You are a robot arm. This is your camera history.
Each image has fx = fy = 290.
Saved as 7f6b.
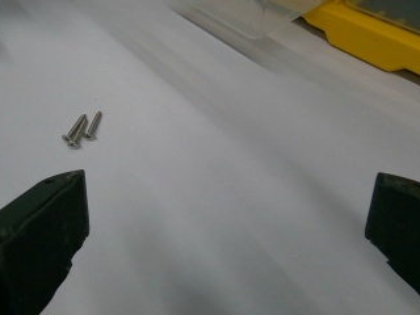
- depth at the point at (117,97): 7.9 in
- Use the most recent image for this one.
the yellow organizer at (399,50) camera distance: 7.8 in
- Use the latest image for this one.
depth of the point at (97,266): 5.2 in
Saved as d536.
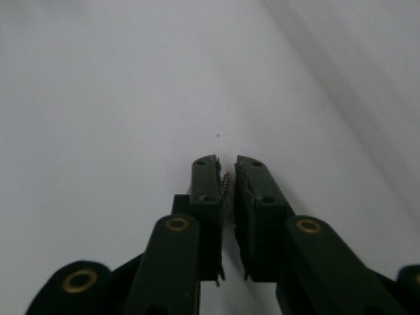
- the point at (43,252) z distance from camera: 4.5 in
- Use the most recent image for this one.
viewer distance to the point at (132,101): 5.1 in
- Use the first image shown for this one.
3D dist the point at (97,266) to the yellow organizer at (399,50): 9.0 in
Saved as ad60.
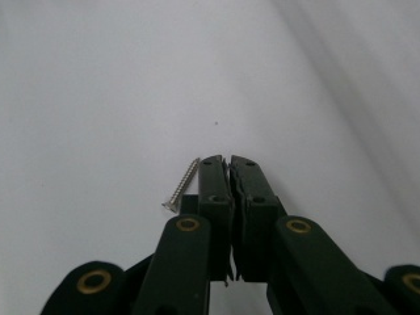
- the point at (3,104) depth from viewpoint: 5.3 in
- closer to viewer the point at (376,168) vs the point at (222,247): the point at (222,247)
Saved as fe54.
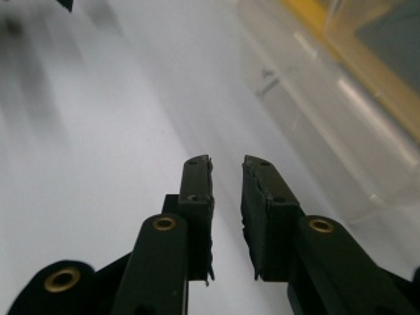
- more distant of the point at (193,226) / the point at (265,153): the point at (265,153)
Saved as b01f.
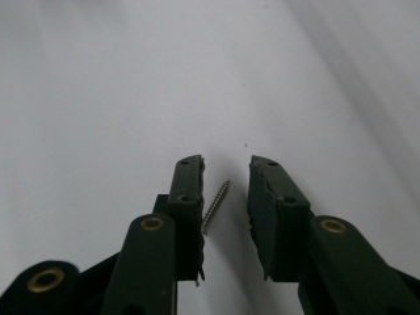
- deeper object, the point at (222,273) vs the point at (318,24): the point at (318,24)
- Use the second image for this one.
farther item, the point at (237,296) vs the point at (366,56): the point at (366,56)
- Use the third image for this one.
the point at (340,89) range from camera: 4.9 in
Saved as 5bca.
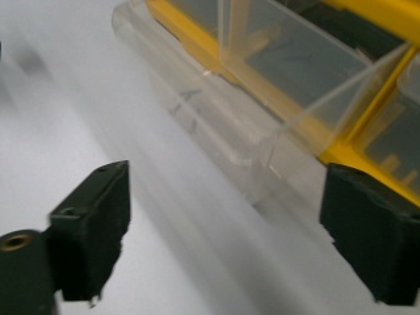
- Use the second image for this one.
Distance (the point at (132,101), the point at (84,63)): 1.3 in
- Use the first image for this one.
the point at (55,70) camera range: 8.7 in
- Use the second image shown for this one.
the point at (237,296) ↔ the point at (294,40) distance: 4.4 in
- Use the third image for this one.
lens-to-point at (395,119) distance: 4.7 in
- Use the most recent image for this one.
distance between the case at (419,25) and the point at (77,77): 10.5 in
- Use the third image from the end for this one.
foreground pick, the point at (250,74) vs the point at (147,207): the point at (147,207)
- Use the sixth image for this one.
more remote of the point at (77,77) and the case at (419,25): the point at (77,77)
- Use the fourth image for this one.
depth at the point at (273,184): 3.2 in
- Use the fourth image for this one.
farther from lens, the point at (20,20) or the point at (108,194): the point at (20,20)
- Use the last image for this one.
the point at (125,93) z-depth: 10.3 in
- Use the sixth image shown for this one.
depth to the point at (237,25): 7.9 in
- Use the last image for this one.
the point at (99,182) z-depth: 3.2 in
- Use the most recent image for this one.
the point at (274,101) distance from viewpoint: 9.2 in
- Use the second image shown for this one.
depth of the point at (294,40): 5.2 in
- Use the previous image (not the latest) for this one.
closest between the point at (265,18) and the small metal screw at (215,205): the small metal screw at (215,205)
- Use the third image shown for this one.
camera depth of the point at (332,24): 5.2 in
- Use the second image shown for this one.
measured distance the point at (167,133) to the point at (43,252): 2.8 in
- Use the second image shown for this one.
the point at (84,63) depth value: 5.4 in
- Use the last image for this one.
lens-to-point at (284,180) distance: 8.5 in
